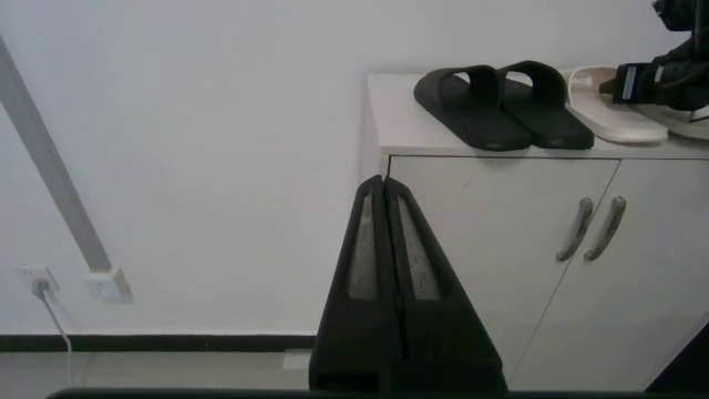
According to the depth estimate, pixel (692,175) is 370mm from the camera.
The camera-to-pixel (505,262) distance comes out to 425mm.
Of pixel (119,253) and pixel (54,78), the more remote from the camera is pixel (119,253).
